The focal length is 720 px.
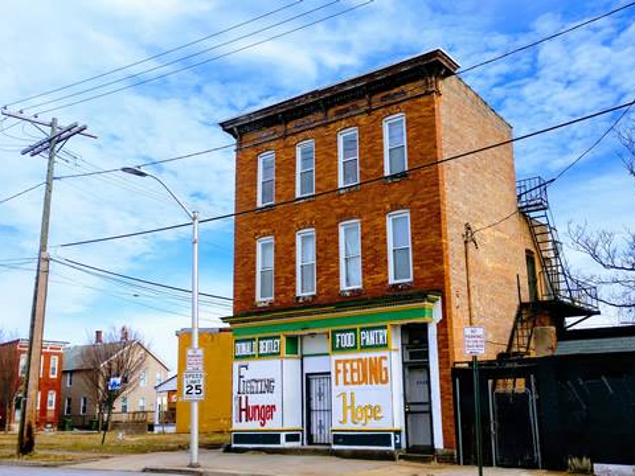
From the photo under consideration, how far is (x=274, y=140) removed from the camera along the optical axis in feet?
78.5

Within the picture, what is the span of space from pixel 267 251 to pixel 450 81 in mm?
7865

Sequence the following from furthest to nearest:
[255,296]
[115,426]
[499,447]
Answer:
[115,426] > [255,296] > [499,447]

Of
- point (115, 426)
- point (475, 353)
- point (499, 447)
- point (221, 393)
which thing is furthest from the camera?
point (115, 426)

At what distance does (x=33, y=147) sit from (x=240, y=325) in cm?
1017

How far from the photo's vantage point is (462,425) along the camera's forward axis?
17.6 meters

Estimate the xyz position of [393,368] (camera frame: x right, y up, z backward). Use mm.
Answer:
(2028, -3472, -19205)

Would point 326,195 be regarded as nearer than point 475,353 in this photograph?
No

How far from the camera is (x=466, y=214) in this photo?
20973 millimetres

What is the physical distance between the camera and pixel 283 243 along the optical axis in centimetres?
2294

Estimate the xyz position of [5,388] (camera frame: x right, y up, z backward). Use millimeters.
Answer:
(-25894, -12476, -59853)

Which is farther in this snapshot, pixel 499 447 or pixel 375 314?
pixel 375 314

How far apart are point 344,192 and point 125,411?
53.1 m

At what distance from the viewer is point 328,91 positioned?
73.4 ft

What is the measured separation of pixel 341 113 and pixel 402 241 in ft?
15.5

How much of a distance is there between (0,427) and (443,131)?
5284 centimetres

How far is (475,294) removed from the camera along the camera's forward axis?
20.4 metres

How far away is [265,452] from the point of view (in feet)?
70.0

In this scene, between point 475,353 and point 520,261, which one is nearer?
point 475,353

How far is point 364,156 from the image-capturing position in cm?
2163

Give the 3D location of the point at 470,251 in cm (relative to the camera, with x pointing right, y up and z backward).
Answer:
(438, -40, -2064)

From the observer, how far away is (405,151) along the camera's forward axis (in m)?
20.8

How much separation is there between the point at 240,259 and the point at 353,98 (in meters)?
6.50
